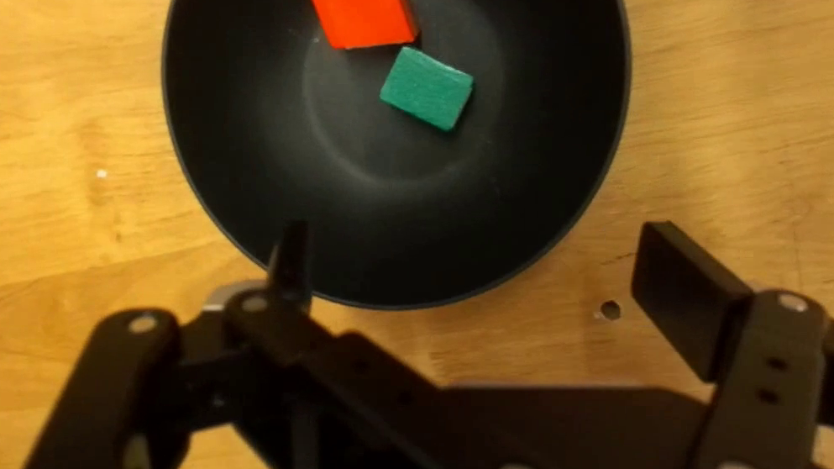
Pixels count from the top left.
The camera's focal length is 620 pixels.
Query: What horizontal direction, left or right, takes the black bowl at (245, 139) to the green block at (427, 88) in this picture?
1. left
2. right
Result: 2.
Query: Is the green block at (427, 88) narrow enough to fit between fingers with a 80 millimeters opening?
1. No
2. Yes
Result: 2.
Query: Which vertical direction in the frame gets the orange block at (364, 1) over to the green block at (427, 88)?
1. up
2. down
Result: 2.
